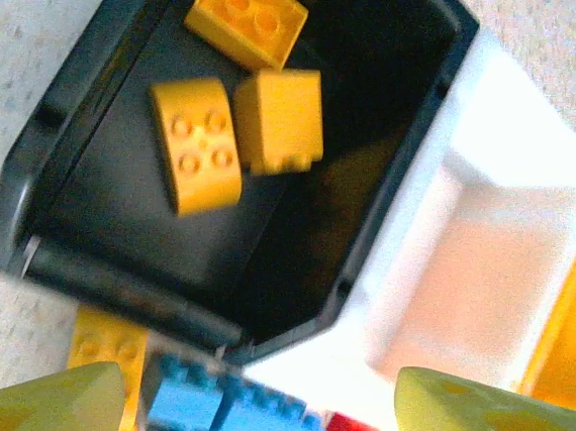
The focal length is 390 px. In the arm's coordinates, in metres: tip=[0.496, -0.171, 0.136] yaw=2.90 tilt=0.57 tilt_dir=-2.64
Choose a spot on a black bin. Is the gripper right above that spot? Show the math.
Black bin: at (245, 280)
Spot straight below the gripper: (180, 307)
Error right in the picture: about 0.043 m
Error up in the picture: about 0.002 m
Picture right, in the arm's axes = (cos(yaw), sin(yaw)) = (cos(2.90), sin(2.90)) = (-0.971, 0.239)
Picture up, in the arm's axes = (-sin(yaw), cos(yaw)) = (-0.239, -0.971)
Move = error right * picture right + error up * picture up = 0.043 * (-0.971, 0.239) + 0.002 * (-0.239, -0.971) = (-0.042, 0.008) m
Goal = tip + move = (0.496, -0.171) + (-0.042, 0.008) = (0.454, -0.163) m
Length of the move = sqrt((-0.042)^2 + 0.008^2) = 0.043 m
Lined up (within 0.02 m)? 0.043 >= 0.02, so no
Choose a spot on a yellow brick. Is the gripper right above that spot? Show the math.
Yellow brick: at (278, 105)
Spot straight below the gripper: (180, 307)
Error right in the picture: about 0.048 m
Error up in the picture: about 0.087 m
Picture right, in the arm's axes = (cos(yaw), sin(yaw)) = (cos(2.90), sin(2.90)) = (-0.971, 0.239)
Picture up, in the arm's axes = (-sin(yaw), cos(yaw)) = (-0.239, -0.971)
Move = error right * picture right + error up * picture up = 0.048 * (-0.971, 0.239) + 0.087 * (-0.239, -0.971) = (-0.067, -0.073) m
Goal = tip + move = (0.496, -0.171) + (-0.067, -0.073) = (0.429, -0.244) m
Length of the move = sqrt((-0.067)^2 + (-0.073)^2) = 0.099 m
Lined up (within 0.02 m)? 0.099 >= 0.02, so no
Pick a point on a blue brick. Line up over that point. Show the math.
Blue brick: at (182, 394)
Spot straight below the gripper: (180, 307)
Error right in the picture: about 0.004 m
Error up in the picture: about -0.045 m
Picture right, in the arm's axes = (cos(yaw), sin(yaw)) = (cos(2.90), sin(2.90)) = (-0.971, 0.239)
Picture up, in the arm's axes = (-sin(yaw), cos(yaw)) = (-0.239, -0.971)
Move = error right * picture right + error up * picture up = 0.004 * (-0.971, 0.239) + (-0.045) * (-0.239, -0.971) = (0.007, 0.045) m
Goal = tip + move = (0.496, -0.171) + (0.007, 0.045) = (0.503, -0.126) m
Length of the move = sqrt(0.007^2 + 0.045^2) = 0.046 m
Lined up before moving (within 0.02 m)? 0.046 >= 0.02, so no
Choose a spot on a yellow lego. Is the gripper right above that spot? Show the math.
Yellow lego: at (193, 108)
Spot straight below the gripper: (180, 307)
Error right in the picture: about 0.012 m
Error up in the picture: about 0.084 m
Picture right, in the arm's axes = (cos(yaw), sin(yaw)) = (cos(2.90), sin(2.90)) = (-0.971, 0.239)
Picture up, in the arm's axes = (-sin(yaw), cos(yaw)) = (-0.239, -0.971)
Move = error right * picture right + error up * picture up = 0.012 * (-0.971, 0.239) + 0.084 * (-0.239, -0.971) = (-0.032, -0.079) m
Goal = tip + move = (0.496, -0.171) + (-0.032, -0.079) = (0.464, -0.250) m
Length of the move = sqrt((-0.032)^2 + (-0.079)^2) = 0.085 m
Lined up (within 0.02 m)? 0.085 >= 0.02, so no
